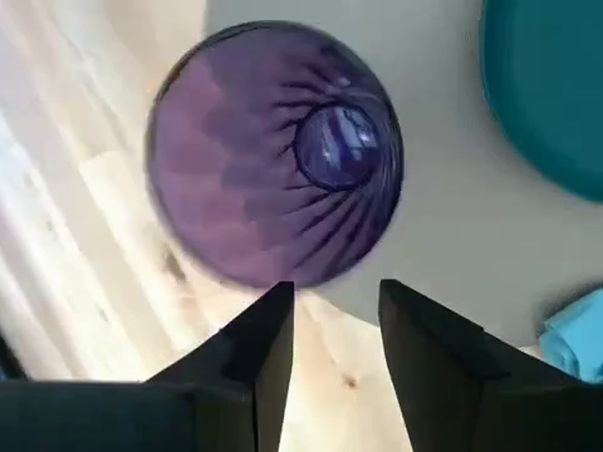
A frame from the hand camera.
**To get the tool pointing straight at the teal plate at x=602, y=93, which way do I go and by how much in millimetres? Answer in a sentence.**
The planar move that aligns the end effector with the teal plate at x=602, y=93 is 161 mm right and 51 mm up.

